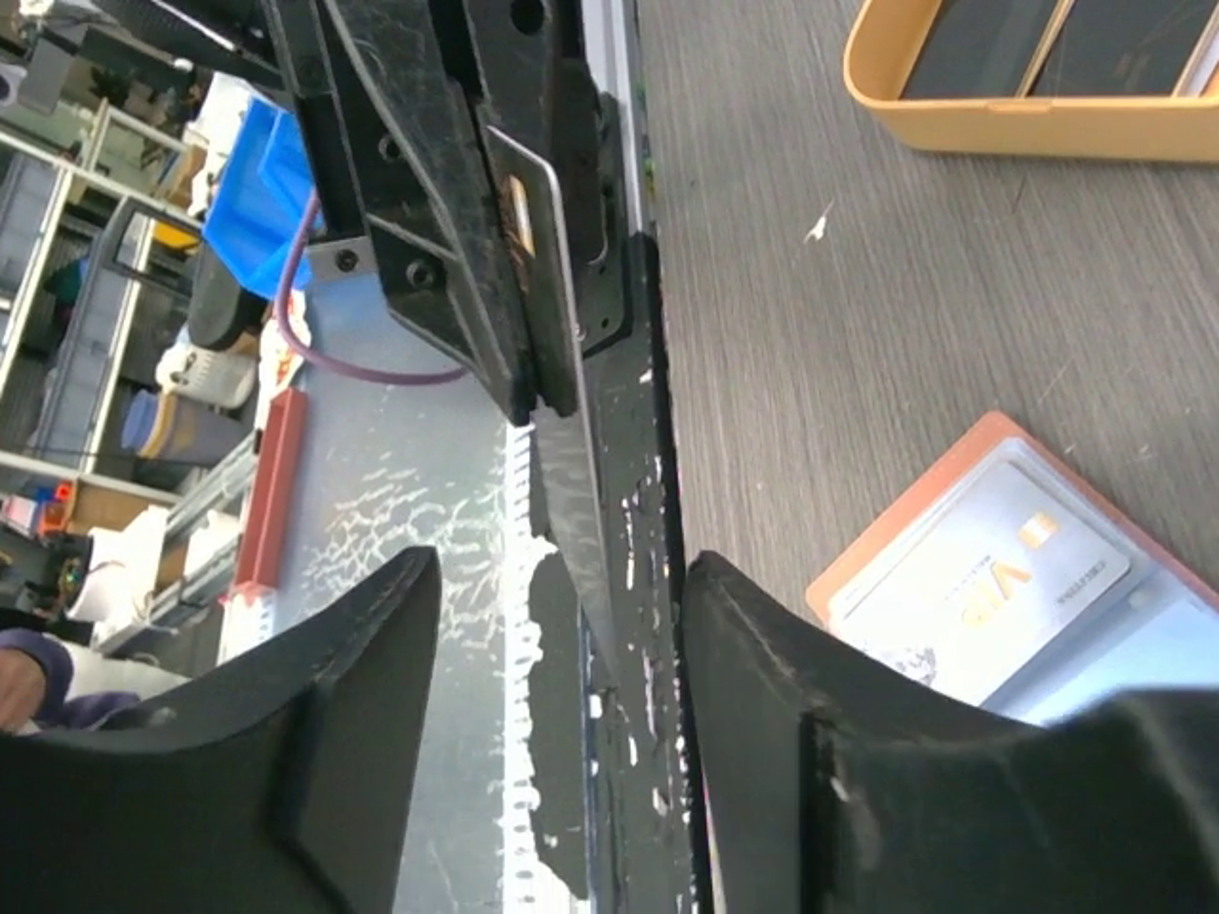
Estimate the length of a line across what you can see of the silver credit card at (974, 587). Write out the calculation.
Real size ≈ 5.5 cm
Edges: (924, 530), (1034, 654)
Size in pixels = √((1034 − 924)² + (654 − 530)²) = 166 px
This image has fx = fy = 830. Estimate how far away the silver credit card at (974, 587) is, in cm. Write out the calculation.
Depth = focal length × real size / size in pixels = 830 × 5.5 / 166 = 27.5 cm
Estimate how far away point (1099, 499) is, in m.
0.267
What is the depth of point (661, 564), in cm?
41.7
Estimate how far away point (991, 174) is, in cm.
33.6
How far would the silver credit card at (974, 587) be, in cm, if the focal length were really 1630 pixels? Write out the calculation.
Depth = focal length × real size / size in pixels = 1630 × 5.5 / 166 = 54.0 cm
